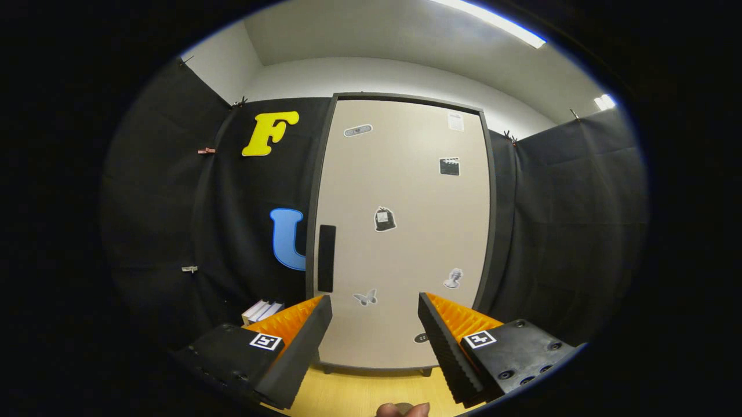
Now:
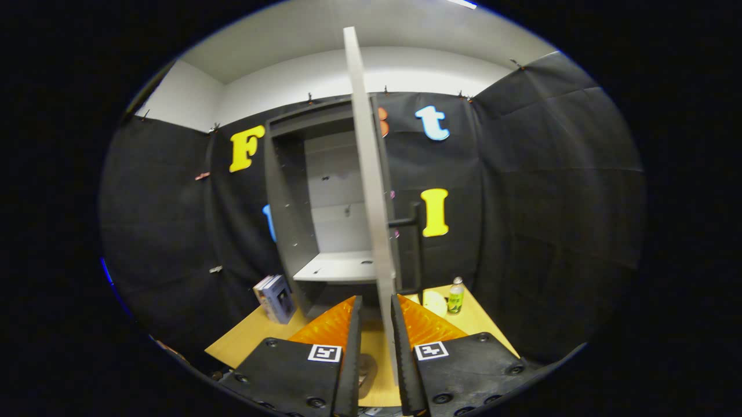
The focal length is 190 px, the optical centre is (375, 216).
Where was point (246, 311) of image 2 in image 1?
[217, 321]
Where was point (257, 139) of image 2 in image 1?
[288, 125]
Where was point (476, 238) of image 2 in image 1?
[494, 285]
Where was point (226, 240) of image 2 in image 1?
[217, 236]
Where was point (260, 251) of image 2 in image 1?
[253, 262]
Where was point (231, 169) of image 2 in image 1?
[243, 152]
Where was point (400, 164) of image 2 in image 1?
hidden
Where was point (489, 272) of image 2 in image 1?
[498, 319]
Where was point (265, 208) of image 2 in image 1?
[274, 213]
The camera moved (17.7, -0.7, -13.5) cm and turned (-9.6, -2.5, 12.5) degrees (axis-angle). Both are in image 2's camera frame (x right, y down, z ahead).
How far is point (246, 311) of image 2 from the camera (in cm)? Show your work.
Match in image 1: (217, 321)
Lens distortion: too large to triangulate
Estimated depth ≈ 89.9 cm
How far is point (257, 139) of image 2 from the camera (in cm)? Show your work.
Match in image 1: (288, 125)
Lens distortion: too large to triangulate
Estimated depth ≈ 85.6 cm
